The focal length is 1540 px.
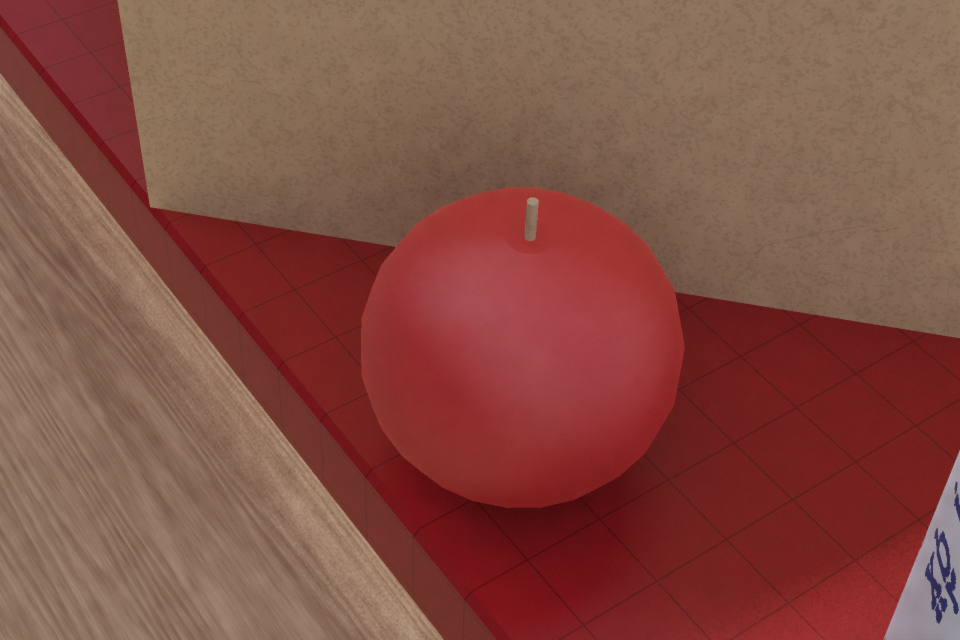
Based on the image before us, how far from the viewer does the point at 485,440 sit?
1.065 ft

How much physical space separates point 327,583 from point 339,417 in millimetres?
861

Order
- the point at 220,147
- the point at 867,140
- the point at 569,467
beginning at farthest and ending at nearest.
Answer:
1. the point at 220,147
2. the point at 867,140
3. the point at 569,467

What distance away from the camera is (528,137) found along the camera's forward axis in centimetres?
39.1

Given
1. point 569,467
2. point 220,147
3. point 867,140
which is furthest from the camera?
point 220,147

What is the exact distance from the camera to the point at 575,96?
379mm

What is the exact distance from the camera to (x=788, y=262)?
403 mm

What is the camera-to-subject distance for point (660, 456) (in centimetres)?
37.8

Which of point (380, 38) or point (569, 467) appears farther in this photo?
point (380, 38)

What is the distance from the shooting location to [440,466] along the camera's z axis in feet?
1.101

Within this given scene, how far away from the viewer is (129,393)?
1.352 m

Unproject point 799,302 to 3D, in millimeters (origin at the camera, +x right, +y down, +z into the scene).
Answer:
(86, -5, 412)

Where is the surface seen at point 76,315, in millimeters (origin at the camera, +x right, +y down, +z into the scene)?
(-372, -4, 1416)

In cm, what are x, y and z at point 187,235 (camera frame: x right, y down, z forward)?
(-8.1, -2.4, 42.8)

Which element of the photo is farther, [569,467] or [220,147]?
[220,147]

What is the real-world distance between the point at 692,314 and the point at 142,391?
1008 millimetres

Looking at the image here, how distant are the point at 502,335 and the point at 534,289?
1.2cm

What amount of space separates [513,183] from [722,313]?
0.219 feet

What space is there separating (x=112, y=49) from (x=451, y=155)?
14.6 centimetres

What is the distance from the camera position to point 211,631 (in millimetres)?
1185

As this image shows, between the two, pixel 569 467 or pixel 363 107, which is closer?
pixel 569 467

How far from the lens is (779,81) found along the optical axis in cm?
36.4

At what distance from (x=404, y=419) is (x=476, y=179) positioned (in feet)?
0.305
